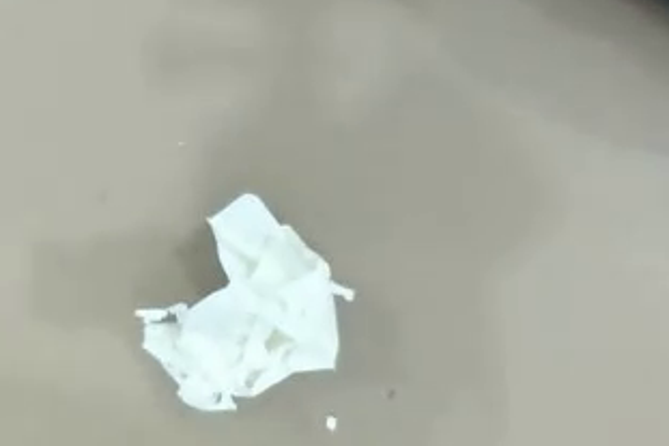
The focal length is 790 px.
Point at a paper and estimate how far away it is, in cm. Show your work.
Location: (261, 328)
Opposite edges: (179, 391), (312, 250)
Apparent size = sqrt((312 - 179)^2 + (391 - 250)^2) = 194 px
True size ≈ 6.9 cm
Distance from the camera = focal length * true size / apparent size = 790 * 6.9 / 194 = 28.1 cm
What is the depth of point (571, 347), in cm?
27.9
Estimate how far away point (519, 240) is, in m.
0.269
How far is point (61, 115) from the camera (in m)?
0.260
